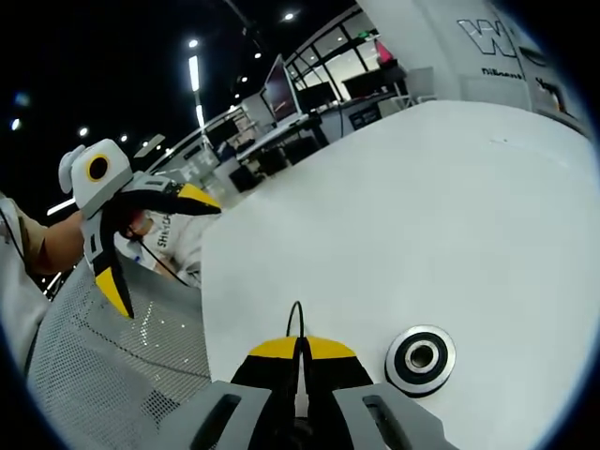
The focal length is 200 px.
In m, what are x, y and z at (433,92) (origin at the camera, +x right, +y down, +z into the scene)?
(1.387, -1.551, 1.308)

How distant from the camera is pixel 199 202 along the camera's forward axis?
167 millimetres

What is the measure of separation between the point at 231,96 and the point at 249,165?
6.991 feet

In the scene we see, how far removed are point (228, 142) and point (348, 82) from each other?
2361 mm

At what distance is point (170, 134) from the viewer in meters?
3.378

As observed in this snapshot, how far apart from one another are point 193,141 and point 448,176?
16.996 feet

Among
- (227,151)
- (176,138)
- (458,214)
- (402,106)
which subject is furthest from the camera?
(176,138)

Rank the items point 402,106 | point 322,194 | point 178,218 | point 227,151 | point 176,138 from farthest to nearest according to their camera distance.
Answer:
point 176,138 > point 227,151 > point 402,106 > point 178,218 > point 322,194

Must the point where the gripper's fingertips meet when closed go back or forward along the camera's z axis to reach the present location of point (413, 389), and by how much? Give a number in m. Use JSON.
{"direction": "back", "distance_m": 0.056}

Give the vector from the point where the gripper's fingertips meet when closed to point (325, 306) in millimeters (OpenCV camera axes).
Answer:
(16, -5, 36)

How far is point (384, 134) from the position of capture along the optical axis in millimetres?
450

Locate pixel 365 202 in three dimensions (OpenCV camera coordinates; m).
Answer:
(0.083, -0.049, 0.251)

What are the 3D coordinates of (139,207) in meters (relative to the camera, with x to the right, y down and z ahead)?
(-0.179, -0.034, 0.162)

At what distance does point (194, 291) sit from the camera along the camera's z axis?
27.9 cm

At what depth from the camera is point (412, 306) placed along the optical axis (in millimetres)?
124

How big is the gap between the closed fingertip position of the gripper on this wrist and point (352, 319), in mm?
38

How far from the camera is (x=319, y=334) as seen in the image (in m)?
0.143

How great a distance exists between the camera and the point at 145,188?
0.155 meters

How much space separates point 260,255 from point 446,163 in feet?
1.037

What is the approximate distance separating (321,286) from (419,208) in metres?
0.140

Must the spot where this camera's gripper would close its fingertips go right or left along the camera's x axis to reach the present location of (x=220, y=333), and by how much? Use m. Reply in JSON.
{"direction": "left", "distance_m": 0.093}

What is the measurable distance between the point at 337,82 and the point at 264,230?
13.296 ft

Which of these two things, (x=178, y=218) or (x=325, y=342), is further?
(x=178, y=218)

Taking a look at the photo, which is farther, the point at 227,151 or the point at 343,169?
the point at 227,151

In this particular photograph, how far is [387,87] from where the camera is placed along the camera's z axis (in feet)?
5.692

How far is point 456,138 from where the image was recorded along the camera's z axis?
279 millimetres
